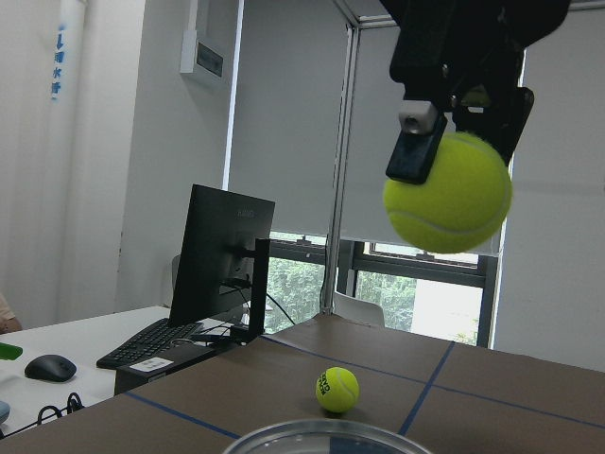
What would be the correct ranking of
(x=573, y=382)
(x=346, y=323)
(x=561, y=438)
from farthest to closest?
1. (x=346, y=323)
2. (x=573, y=382)
3. (x=561, y=438)

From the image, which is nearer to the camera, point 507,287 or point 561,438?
point 561,438

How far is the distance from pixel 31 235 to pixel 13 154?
43.7 cm

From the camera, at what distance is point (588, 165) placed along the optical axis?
2058 millimetres

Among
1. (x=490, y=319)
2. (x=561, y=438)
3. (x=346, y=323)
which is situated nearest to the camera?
(x=561, y=438)

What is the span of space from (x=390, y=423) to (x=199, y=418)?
11.33 inches

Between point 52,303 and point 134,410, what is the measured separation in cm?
197.5

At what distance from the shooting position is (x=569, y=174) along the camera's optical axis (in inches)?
82.14

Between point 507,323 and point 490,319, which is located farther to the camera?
point 490,319

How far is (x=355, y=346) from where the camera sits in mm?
1063

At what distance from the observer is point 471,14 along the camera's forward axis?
0.735 feet

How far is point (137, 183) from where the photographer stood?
2.21 meters

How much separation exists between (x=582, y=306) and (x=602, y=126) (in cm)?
85.0

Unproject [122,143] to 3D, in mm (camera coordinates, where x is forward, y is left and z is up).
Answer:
(2162, 887, 421)

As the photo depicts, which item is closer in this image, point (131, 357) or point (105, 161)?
point (131, 357)

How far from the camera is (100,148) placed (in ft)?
7.25

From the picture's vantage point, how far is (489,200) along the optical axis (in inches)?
9.44

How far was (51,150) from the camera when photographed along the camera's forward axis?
2.19 metres

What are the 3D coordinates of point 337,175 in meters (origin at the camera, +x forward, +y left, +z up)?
(1.351, -0.109, 0.164)

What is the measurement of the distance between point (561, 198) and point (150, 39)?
2.16m

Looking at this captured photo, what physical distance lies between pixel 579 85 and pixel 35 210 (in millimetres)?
2751

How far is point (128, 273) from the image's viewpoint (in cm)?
221.8

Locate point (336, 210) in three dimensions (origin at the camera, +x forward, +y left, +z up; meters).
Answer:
(1.343, -0.103, 0.056)
